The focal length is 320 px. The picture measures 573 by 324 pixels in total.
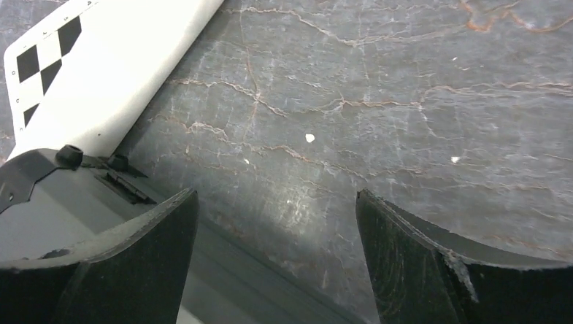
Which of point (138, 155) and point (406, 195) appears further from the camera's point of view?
point (138, 155)

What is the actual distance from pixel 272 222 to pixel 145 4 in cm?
20.0

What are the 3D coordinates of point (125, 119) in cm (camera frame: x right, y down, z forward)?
(-14.2, -3.8, 27.5)

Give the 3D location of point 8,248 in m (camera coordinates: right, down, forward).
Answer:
(-0.176, 0.055, 0.195)

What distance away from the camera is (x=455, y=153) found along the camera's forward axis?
7.97 inches

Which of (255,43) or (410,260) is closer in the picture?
(410,260)

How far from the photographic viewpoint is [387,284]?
4.27 inches

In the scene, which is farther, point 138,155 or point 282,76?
point 138,155

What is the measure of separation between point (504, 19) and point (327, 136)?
0.133 m

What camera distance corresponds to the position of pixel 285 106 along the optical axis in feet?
0.807

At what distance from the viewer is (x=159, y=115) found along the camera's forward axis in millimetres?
288

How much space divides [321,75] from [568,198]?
16.9 cm

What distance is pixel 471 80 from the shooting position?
0.666 feet

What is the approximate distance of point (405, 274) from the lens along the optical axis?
0.306ft

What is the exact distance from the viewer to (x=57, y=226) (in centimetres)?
18.3

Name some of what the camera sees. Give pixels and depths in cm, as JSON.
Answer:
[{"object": "board", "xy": [118, 63], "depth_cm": 25.7}]

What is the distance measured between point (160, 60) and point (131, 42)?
1.01 inches

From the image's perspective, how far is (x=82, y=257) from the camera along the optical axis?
0.069 metres
